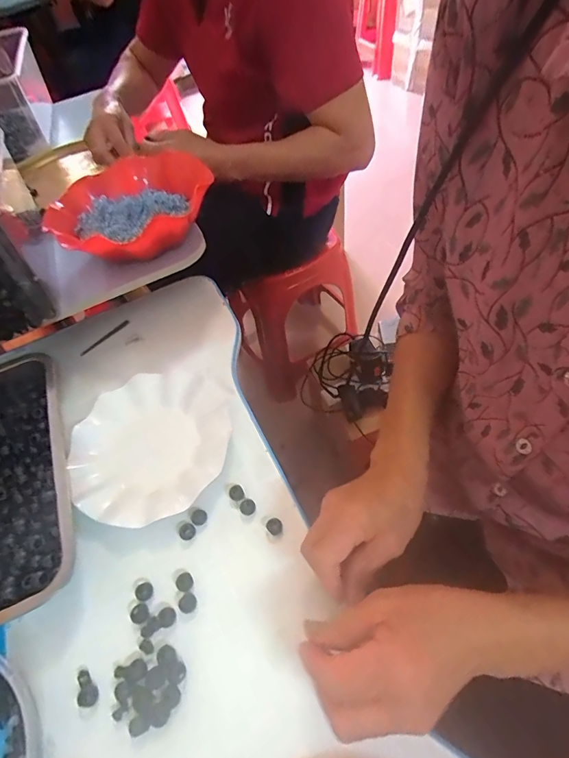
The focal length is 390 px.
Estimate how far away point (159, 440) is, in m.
0.431
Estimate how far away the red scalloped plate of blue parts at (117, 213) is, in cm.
56.5
